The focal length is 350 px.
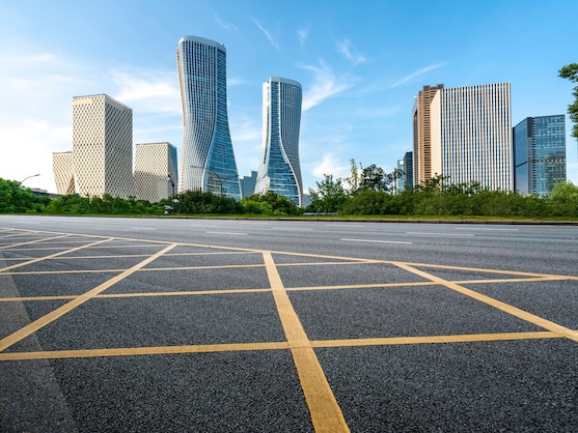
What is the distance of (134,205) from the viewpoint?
167ft

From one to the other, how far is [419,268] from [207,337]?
415 centimetres

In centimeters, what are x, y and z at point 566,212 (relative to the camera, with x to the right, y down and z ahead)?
(1865, -24, 2287)

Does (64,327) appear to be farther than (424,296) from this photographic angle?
No

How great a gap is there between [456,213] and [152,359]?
26918 mm

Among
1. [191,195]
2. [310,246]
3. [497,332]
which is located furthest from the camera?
[191,195]

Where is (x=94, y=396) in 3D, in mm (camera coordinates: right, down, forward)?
(-1162, 1080, 2098)

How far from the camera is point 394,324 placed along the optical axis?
10.5ft

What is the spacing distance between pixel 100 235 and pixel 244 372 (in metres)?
13.2

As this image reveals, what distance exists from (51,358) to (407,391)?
101 inches

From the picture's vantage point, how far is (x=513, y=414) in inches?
71.6

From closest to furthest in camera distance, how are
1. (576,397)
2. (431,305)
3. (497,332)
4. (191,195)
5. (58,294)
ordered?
(576,397) < (497,332) < (431,305) < (58,294) < (191,195)

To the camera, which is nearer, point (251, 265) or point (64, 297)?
point (64, 297)

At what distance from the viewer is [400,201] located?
30.2 metres

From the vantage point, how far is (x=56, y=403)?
204 centimetres

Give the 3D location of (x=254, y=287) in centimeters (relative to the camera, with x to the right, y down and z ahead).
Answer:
(-47, 98, 478)

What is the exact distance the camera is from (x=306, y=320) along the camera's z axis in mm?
3360

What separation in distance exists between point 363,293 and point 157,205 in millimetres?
55068

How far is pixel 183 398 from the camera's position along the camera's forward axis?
6.73 feet

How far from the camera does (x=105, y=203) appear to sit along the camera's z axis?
4777 centimetres

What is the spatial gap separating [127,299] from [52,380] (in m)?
2.02

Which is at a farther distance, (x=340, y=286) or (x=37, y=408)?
(x=340, y=286)

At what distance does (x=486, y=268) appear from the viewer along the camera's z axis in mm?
5792
